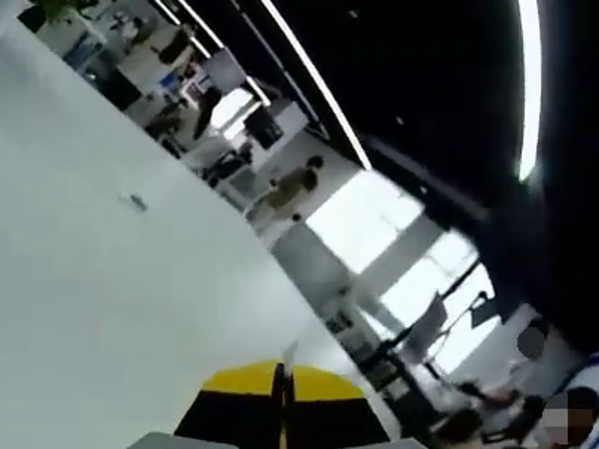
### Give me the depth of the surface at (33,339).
Roughly 0.152 m.

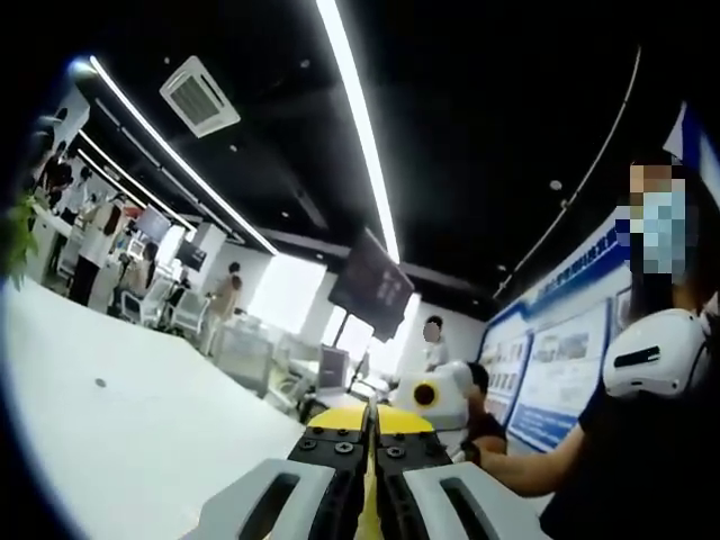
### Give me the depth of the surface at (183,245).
Roughly 2.678 m.

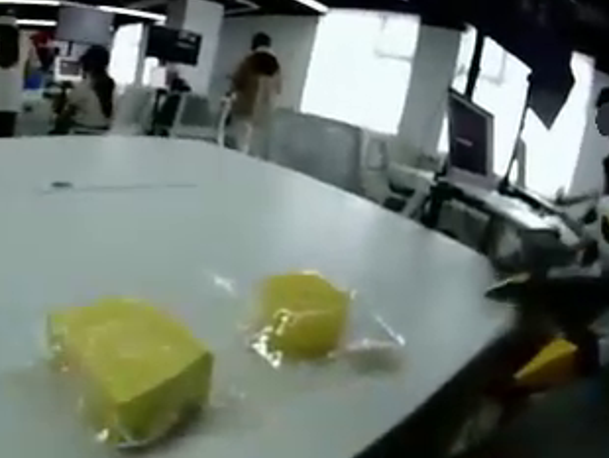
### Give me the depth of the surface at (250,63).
Roughly 3.595 m.

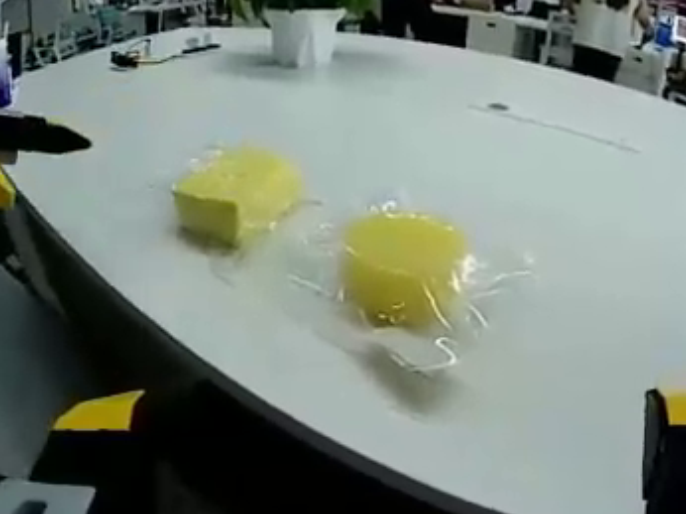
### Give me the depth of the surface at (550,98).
Roughly 0.693 m.

